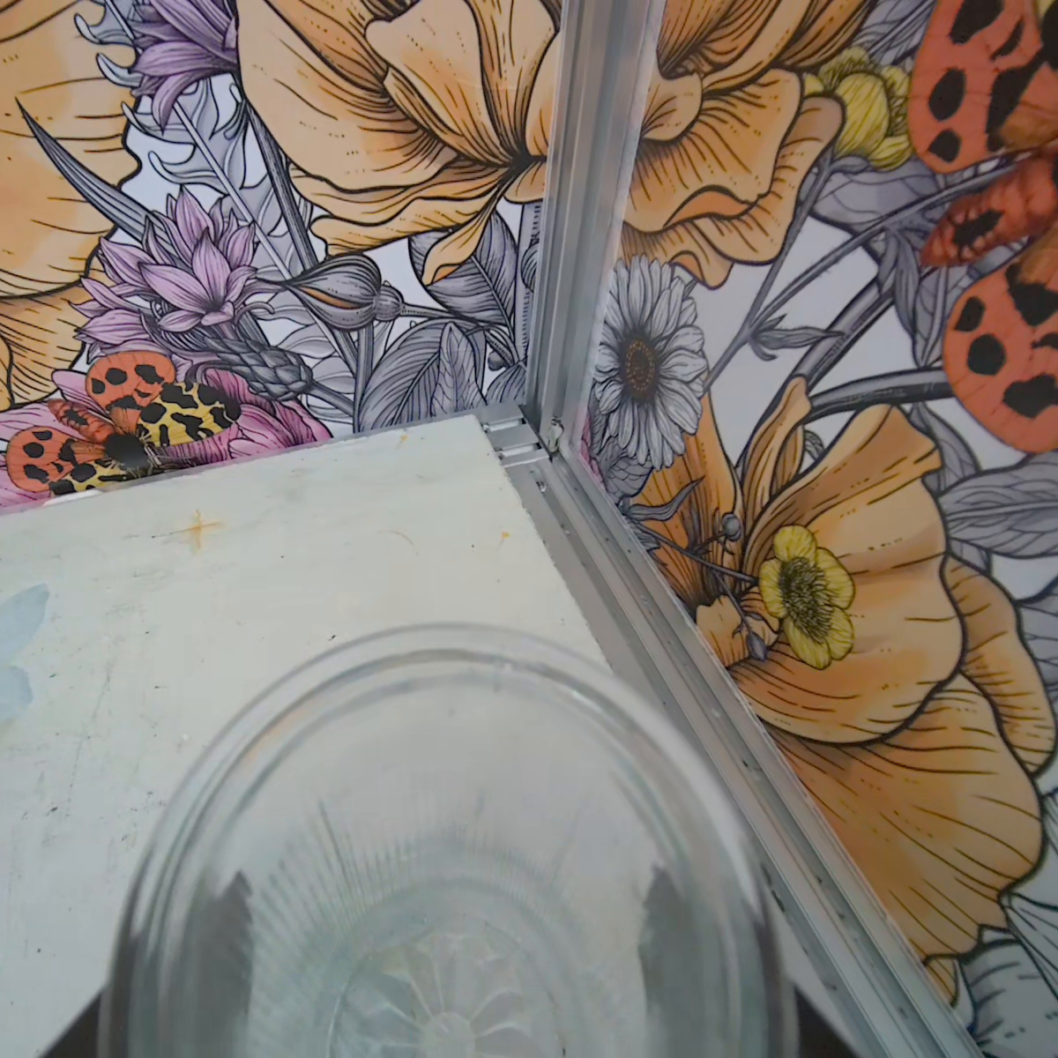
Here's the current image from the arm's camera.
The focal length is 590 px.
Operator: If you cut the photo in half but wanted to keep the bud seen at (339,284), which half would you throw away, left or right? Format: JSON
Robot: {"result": "right"}
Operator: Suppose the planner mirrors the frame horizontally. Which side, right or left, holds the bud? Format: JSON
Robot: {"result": "right"}
